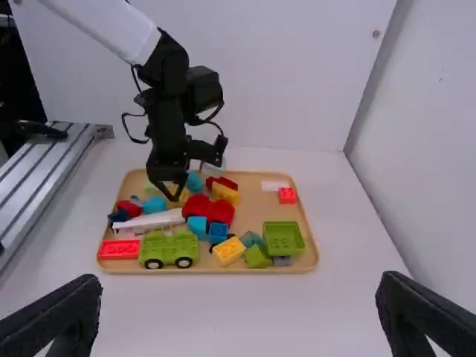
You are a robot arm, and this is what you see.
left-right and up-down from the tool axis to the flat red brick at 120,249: Left by 8.0 inches and down by 9.6 inches
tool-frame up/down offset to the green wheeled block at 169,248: Down by 9.3 inches
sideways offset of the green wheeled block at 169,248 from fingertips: Left by 4.6 inches
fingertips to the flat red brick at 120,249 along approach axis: 12.6 inches
